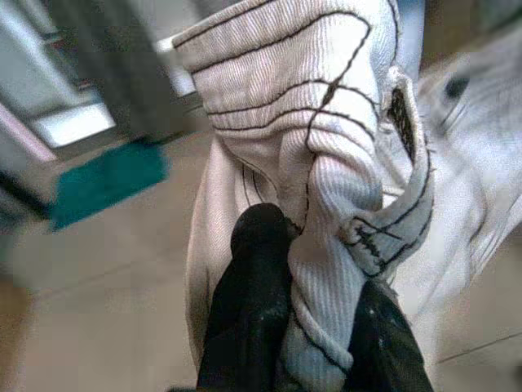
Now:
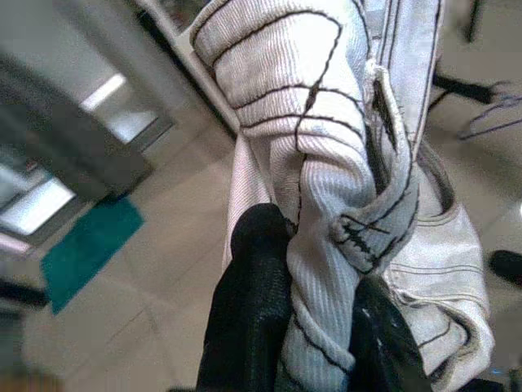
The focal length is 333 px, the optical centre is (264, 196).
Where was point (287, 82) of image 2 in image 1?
moved
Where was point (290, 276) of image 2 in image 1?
on the gripper
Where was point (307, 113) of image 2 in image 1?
moved
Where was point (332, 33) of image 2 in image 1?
moved
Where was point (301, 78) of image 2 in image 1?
moved
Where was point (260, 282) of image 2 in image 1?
on the gripper
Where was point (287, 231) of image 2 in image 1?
on the gripper
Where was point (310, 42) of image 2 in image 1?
moved
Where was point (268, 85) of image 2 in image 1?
moved
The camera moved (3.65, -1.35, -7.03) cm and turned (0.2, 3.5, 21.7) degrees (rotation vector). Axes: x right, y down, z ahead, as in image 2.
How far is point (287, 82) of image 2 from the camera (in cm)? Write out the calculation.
Match in image 1: it moved, so can't triangulate
Estimated depth ≈ 6.7 cm
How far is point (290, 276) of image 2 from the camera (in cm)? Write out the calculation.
Match in image 1: it moves with the camera, so can't triangulate
Estimated depth ≈ 6.3 cm
